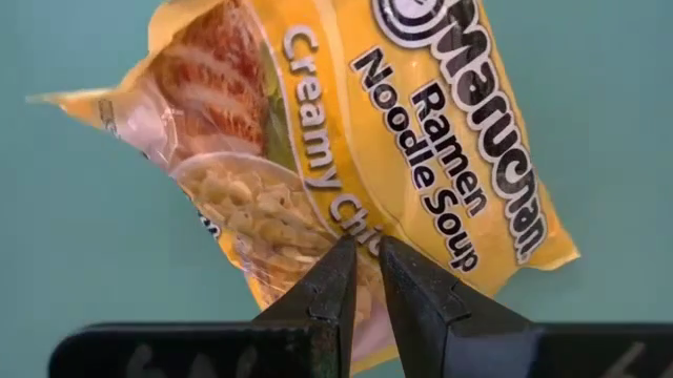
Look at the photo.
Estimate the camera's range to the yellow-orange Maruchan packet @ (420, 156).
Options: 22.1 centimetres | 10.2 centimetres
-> 10.2 centimetres
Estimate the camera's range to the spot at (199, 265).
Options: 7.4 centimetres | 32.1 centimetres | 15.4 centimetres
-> 15.4 centimetres
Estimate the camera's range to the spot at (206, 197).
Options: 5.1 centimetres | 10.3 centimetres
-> 10.3 centimetres
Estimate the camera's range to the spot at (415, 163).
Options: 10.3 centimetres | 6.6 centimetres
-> 10.3 centimetres
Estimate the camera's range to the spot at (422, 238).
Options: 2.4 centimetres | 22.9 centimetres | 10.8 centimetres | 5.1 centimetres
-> 10.8 centimetres
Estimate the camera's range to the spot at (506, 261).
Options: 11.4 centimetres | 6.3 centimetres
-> 11.4 centimetres
